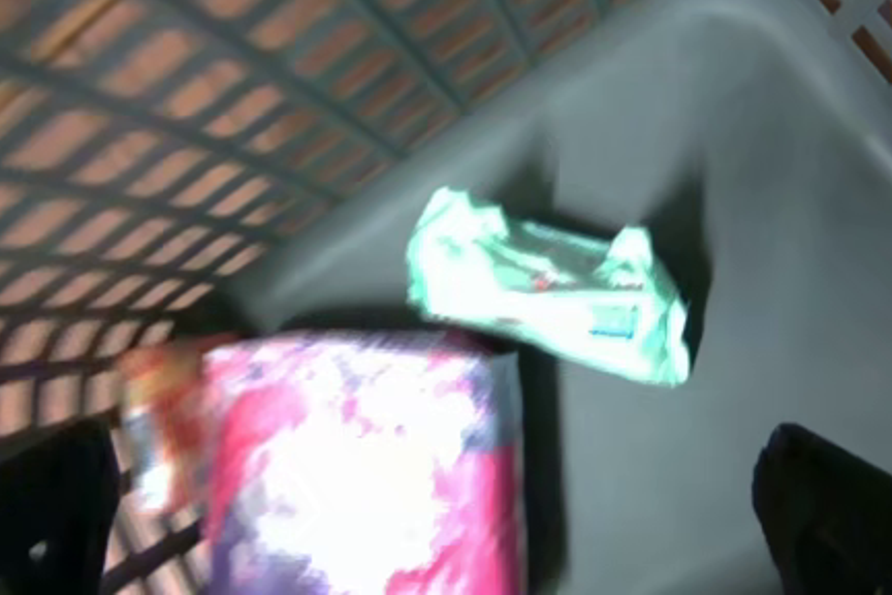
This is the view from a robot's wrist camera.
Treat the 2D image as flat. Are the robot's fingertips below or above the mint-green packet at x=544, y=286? below
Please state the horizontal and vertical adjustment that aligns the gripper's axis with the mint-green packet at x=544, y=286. right 4.4 centimeters / down 6.5 centimeters
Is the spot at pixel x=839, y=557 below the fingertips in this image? yep
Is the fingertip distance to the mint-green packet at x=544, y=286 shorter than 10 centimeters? nope
